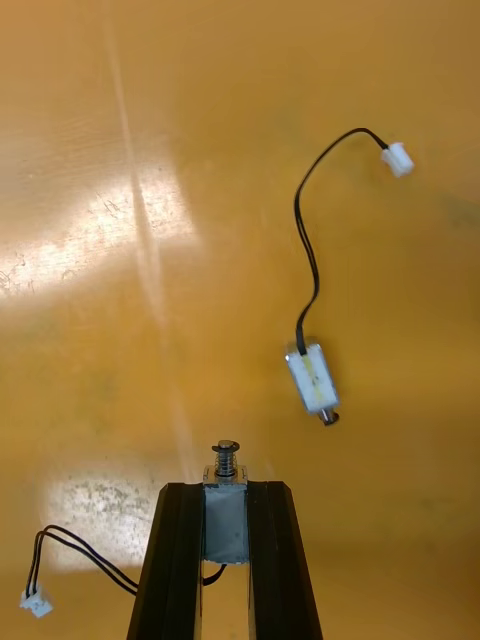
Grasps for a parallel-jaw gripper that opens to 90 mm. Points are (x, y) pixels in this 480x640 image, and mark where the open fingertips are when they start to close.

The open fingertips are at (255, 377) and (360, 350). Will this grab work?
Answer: Yes

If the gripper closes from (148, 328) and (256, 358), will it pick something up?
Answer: No

